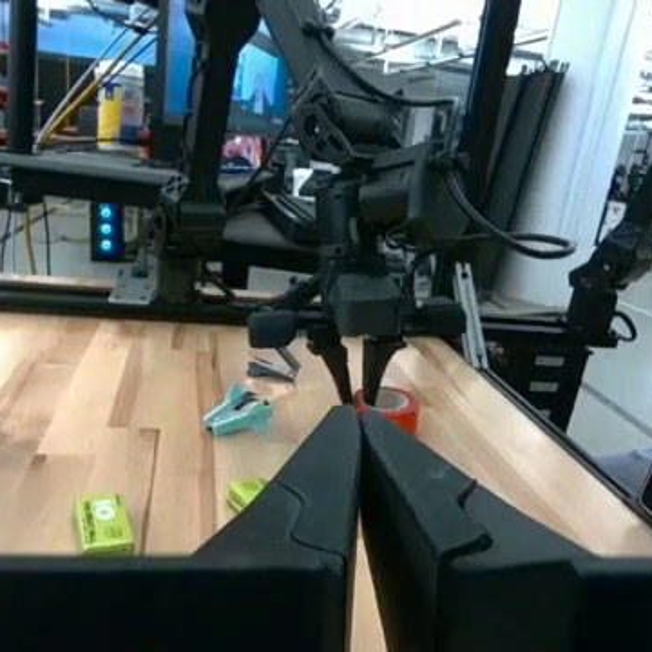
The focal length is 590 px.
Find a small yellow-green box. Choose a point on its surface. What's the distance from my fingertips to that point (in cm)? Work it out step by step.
Where the fingertips would meet: pixel (358, 434), depth ~ 11.0 cm
Small yellow-green box: pixel (100, 509), depth ~ 36.3 cm
Ahead = object depth - fingertip depth = 36.3 - 11.0 = 25.3 cm
Right of the fingertips ~ -13.7 cm
Down from the fingertips ~ 9.2 cm
Total distance = sqrt(ahead**2 + right**2 + down**2) = sqrt(25.3**2 + (-13.7)**2 + 9.2**2) = 30.2 cm
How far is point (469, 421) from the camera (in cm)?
56.8
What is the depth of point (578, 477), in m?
0.498
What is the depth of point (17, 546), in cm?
34.9
